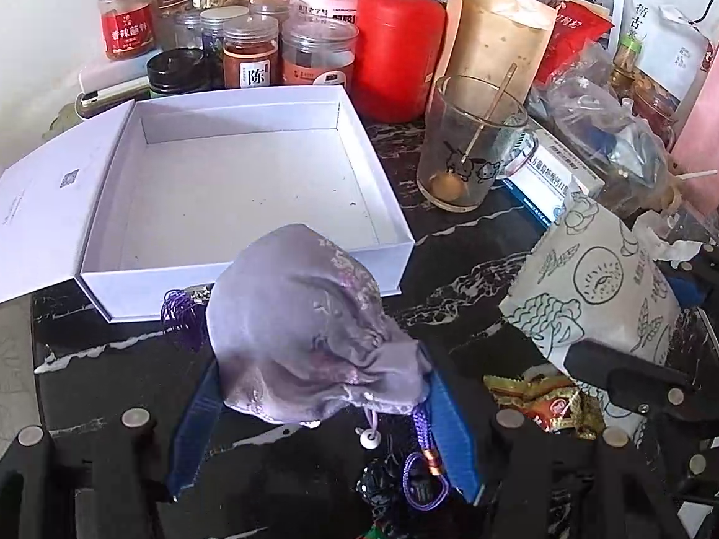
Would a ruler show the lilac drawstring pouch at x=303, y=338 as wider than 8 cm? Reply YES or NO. NO.
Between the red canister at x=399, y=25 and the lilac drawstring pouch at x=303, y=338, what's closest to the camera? The lilac drawstring pouch.
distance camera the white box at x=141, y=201 ~32.9 cm.
